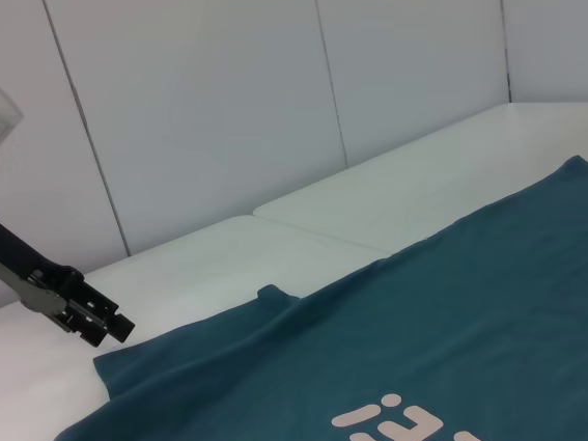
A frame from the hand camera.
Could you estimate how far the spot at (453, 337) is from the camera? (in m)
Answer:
0.491 m from the camera.
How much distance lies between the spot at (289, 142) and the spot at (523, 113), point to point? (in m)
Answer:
Roughly 0.439 m in a straight line.
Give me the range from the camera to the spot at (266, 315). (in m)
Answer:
I'd say 0.590 m.
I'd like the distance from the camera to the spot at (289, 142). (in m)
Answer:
0.979 m, roughly.
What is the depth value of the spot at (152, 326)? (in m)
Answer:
Looks like 0.634 m.
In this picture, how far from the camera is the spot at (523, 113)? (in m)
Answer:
1.116 m, roughly.
